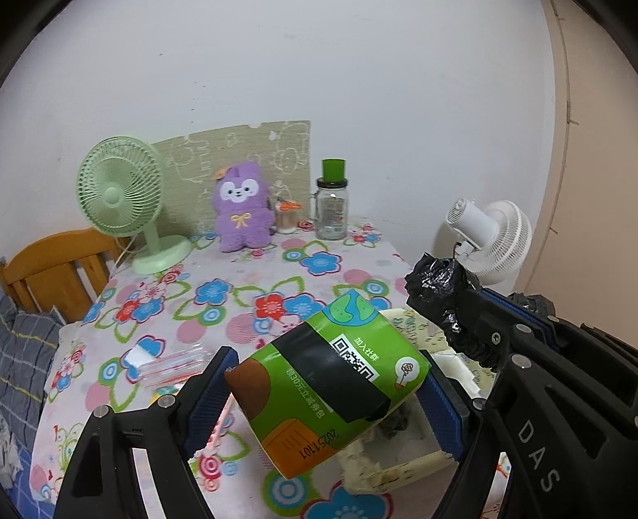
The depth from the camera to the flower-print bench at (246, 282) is 46.6 centimetres.
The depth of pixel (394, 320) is 24.5 centimetres.
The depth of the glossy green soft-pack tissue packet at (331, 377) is 9.0 centimetres.
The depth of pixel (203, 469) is 17.4 centimetres.
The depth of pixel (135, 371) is 27.2 centimetres.
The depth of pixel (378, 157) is 67.4 centimetres.
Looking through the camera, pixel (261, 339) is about 34.3 centimetres away.
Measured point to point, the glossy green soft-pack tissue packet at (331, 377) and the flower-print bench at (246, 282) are 40.2 centimetres apart.
